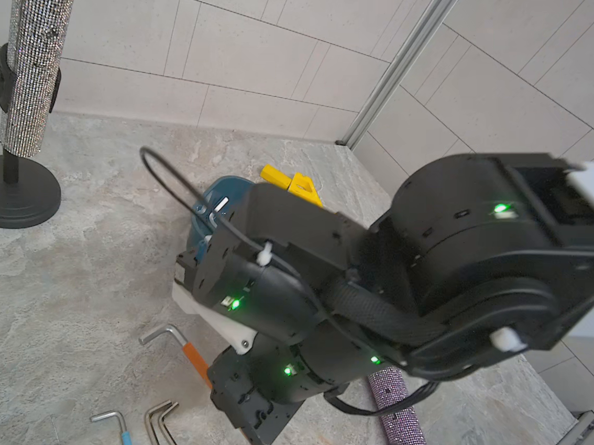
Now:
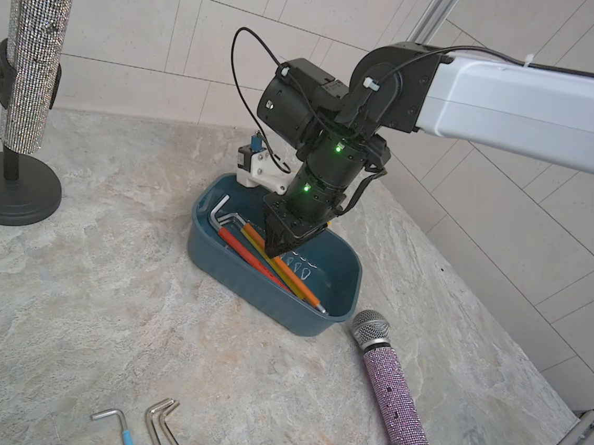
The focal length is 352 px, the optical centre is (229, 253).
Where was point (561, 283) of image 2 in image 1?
hidden
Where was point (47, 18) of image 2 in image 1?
[47, 23]
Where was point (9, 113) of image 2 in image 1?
[9, 117]
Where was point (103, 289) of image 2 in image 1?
[103, 291]
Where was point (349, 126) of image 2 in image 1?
moved
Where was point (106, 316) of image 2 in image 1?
[105, 318]
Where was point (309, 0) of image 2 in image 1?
[307, 5]
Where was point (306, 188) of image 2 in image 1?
moved
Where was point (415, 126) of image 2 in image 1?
moved
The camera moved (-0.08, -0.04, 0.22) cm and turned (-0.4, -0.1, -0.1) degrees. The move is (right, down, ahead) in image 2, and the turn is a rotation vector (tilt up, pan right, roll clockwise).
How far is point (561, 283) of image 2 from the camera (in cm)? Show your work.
In image 1: hidden, so can't triangulate
Depth ≈ 61.1 cm
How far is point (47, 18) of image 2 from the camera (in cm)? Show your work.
In image 1: (47, 23)
Lens distortion: small, but non-square pixels can throw off triangulation
Depth ≈ 25.7 cm
